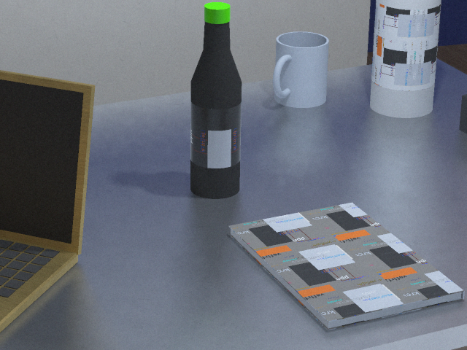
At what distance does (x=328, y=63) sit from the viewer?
234.5 cm

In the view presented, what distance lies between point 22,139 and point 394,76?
603 millimetres

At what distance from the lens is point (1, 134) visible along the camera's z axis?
151.8 centimetres

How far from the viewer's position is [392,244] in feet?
5.05

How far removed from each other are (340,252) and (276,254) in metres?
0.07

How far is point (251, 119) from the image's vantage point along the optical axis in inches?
75.15

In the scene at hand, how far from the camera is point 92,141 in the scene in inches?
71.96

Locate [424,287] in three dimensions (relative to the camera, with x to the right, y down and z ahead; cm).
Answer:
(19.9, 11.7, 145.1)

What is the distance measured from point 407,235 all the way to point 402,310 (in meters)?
0.18

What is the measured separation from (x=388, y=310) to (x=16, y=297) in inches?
14.87

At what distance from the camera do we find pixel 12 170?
152.0 centimetres

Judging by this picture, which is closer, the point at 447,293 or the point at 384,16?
the point at 447,293

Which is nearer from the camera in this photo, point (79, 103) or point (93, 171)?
point (79, 103)

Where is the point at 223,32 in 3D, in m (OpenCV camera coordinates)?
(-0.011, -0.164, 1.602)

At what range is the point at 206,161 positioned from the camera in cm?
165.1

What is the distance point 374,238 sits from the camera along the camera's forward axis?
1.55 metres

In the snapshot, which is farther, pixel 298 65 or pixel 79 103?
pixel 298 65

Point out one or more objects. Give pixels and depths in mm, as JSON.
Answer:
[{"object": "book", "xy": [344, 265], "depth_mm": 1493}]
